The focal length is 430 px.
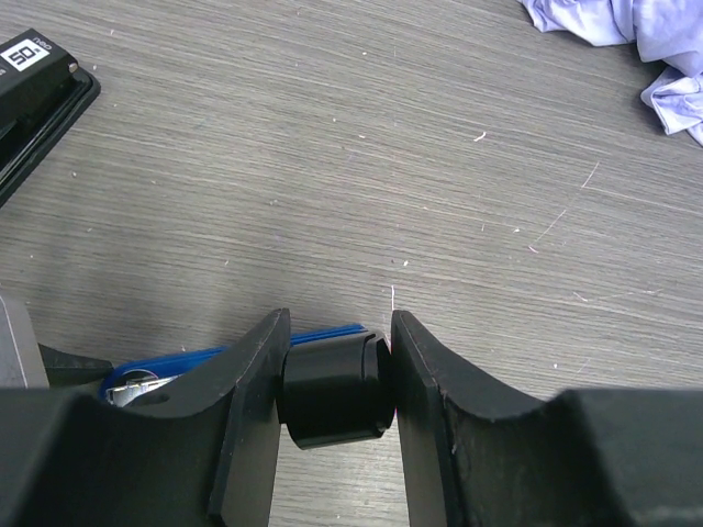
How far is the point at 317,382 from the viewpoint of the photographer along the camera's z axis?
122mm

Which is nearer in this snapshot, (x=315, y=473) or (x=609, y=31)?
(x=315, y=473)

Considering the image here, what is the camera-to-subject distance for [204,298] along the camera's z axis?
0.255 metres

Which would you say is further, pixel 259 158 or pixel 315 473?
pixel 259 158

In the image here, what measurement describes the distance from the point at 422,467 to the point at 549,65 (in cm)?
35.2

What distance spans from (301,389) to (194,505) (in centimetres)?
6.0

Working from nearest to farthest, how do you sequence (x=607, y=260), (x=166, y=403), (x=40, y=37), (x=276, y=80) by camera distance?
(x=166, y=403) → (x=40, y=37) → (x=276, y=80) → (x=607, y=260)

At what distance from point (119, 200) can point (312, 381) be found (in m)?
0.197

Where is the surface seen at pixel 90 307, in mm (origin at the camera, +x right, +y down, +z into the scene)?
(-144, 22, 242)

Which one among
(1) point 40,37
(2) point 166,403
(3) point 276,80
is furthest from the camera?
(3) point 276,80

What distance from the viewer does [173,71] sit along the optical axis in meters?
0.275

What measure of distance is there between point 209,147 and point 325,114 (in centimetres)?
8.0

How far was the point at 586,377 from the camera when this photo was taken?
296 mm

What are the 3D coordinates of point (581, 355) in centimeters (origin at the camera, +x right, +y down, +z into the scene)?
(16.4, 6.0, 29.8)

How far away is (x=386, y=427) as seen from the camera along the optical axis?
4.95 inches

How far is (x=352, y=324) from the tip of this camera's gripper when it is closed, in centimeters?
12.1

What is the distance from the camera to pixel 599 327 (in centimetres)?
30.4

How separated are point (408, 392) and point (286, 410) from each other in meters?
0.040

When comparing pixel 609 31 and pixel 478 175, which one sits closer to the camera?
pixel 478 175

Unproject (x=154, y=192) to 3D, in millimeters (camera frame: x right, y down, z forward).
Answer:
(-116, -46, 260)

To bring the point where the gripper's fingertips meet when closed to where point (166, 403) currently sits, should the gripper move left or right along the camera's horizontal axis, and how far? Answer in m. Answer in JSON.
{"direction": "left", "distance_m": 0.027}

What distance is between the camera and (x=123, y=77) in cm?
26.8

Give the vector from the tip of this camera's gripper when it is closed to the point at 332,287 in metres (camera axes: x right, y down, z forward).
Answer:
(-0.006, -0.006, 0.122)

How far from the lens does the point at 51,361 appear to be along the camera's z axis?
0.603 ft

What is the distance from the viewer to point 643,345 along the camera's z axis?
30.9 centimetres

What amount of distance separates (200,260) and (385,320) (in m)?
0.119

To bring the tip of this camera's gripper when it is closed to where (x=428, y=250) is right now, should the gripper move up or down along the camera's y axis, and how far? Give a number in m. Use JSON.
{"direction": "up", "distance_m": 0.030}
